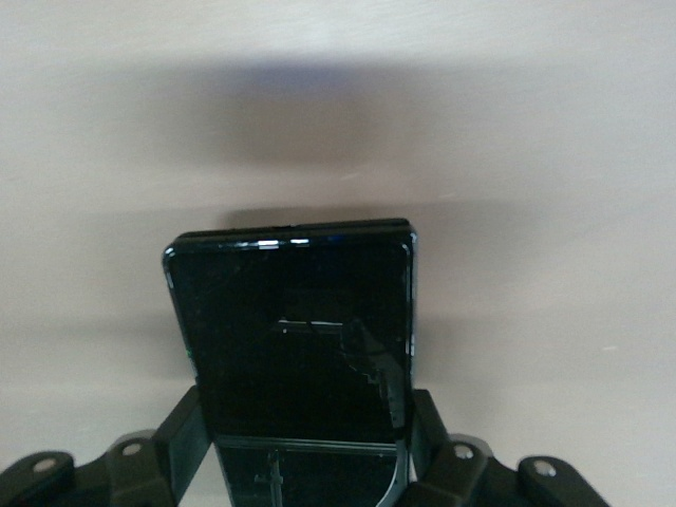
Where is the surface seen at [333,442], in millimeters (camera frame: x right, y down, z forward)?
(-3, 64, 140)

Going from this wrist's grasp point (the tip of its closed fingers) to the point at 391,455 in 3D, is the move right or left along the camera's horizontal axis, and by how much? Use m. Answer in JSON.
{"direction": "right", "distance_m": 0.028}

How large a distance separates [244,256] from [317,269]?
0.068ft

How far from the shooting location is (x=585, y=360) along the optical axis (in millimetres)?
173

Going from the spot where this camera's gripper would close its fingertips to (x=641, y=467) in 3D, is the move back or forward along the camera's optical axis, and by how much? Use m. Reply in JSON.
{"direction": "forward", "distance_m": 0.034}

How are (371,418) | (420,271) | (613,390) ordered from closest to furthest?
(371,418), (420,271), (613,390)

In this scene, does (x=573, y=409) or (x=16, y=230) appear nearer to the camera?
(x=16, y=230)

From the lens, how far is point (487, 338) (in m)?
0.168

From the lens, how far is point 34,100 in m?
0.132

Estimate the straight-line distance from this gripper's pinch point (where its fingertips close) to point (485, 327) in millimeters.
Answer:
76

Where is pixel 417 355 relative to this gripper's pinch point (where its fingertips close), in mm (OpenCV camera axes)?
(43, -18, 8)

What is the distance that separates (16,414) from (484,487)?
0.201 meters

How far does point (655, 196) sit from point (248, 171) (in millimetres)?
144

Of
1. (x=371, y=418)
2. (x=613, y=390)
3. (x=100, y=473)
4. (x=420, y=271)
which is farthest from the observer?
(x=613, y=390)

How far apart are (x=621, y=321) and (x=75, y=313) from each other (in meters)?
0.221

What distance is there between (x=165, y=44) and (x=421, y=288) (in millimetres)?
121

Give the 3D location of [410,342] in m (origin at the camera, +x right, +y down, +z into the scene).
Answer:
(0.021, 0.027, 0.125)

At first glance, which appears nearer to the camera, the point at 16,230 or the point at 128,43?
the point at 128,43

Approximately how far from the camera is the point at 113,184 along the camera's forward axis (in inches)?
5.62

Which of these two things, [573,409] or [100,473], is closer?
[100,473]

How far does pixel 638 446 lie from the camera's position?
192 millimetres

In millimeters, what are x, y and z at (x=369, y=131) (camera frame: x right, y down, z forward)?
(9, -41, 136)

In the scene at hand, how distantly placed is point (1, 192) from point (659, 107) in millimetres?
227

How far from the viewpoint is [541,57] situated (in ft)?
0.416

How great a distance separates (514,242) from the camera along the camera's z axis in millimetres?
151

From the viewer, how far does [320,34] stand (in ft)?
0.408

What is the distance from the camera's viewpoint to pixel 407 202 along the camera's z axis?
14.5 centimetres
